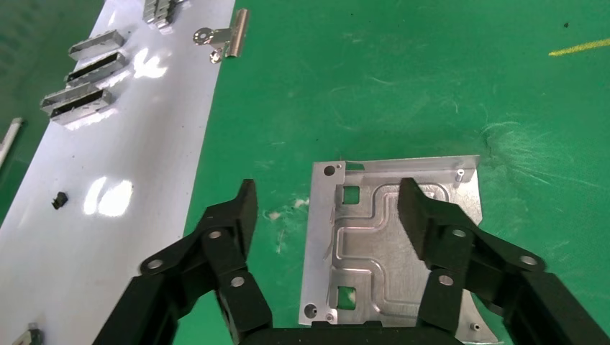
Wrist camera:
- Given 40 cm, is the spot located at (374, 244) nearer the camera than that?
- Yes.
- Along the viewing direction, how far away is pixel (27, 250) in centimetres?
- 52.7 cm.
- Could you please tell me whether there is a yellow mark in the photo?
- Yes, there is a yellow mark near the upper right.
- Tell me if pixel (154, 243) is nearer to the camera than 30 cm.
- No.
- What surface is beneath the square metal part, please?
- A scuffed green surface
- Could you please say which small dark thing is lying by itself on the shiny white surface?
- A small black piece
